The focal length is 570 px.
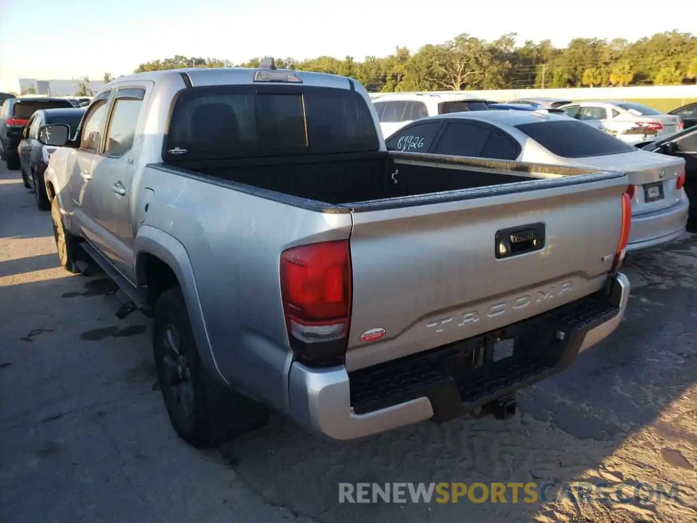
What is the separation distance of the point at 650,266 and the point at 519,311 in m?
4.66

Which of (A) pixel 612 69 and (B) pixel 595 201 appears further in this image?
(A) pixel 612 69

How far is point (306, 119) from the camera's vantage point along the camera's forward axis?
13.6 ft

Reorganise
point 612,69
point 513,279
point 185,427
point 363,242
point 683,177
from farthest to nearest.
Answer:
point 612,69 > point 683,177 > point 185,427 > point 513,279 > point 363,242

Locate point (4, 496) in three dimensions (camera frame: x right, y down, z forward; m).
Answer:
(-1.75, 1.20, 2.91)

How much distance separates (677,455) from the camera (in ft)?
10.6

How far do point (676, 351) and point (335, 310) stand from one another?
140 inches

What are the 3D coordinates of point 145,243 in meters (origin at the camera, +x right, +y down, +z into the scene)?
(-1.17, -0.11, 3.30)

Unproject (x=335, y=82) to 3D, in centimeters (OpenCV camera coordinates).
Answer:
(-10, -136, 435)

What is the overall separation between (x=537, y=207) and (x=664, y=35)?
246 feet

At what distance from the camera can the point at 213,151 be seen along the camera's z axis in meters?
3.82

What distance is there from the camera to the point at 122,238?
158 inches

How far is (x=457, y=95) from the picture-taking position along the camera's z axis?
11.4m

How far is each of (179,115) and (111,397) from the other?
6.35 feet

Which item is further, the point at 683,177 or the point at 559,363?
the point at 683,177

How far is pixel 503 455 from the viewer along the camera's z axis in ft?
10.6

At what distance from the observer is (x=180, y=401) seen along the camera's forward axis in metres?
3.30

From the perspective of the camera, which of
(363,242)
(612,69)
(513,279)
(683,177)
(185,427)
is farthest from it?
(612,69)

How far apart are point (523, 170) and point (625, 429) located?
1.70 m

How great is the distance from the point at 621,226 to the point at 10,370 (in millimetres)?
4261

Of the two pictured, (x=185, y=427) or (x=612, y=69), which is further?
(x=612, y=69)

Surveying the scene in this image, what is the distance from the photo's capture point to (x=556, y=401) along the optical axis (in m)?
3.80

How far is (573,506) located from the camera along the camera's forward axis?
111 inches
